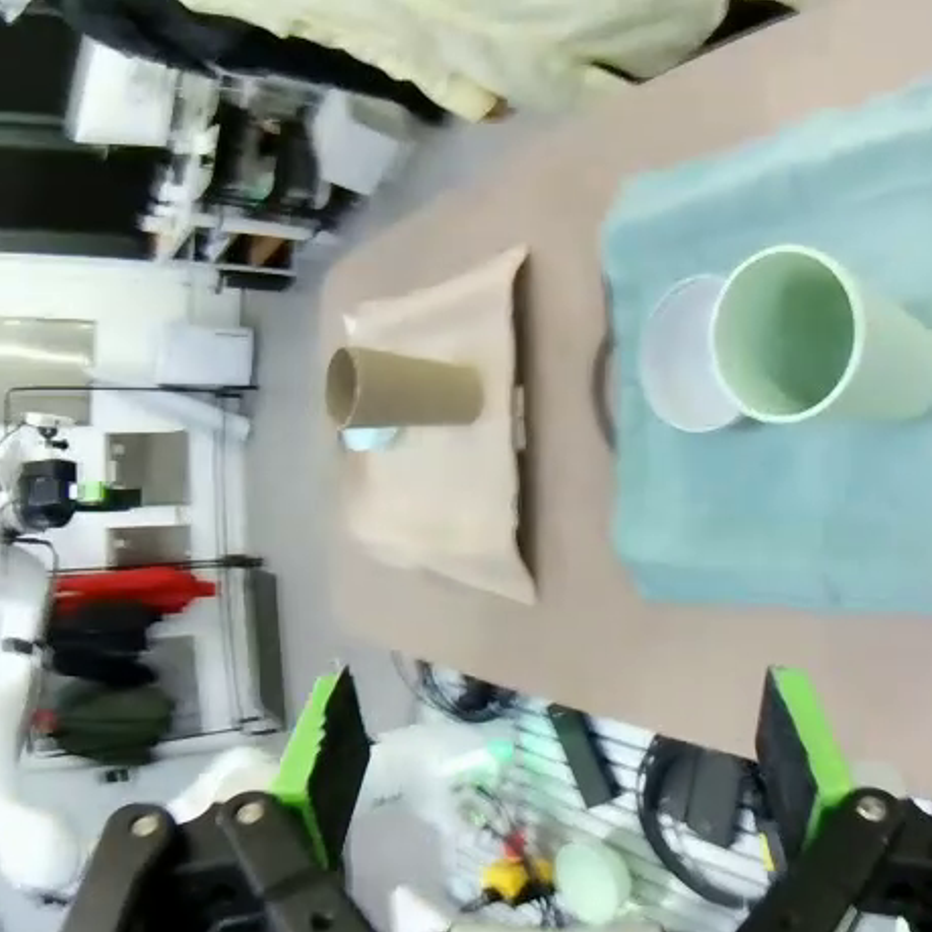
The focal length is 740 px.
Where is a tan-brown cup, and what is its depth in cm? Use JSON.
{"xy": [374, 388], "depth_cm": 70.6}
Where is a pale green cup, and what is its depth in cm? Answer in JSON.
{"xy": [809, 344], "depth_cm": 40.8}
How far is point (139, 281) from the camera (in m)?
3.835
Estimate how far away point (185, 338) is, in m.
3.866
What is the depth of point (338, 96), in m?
2.487
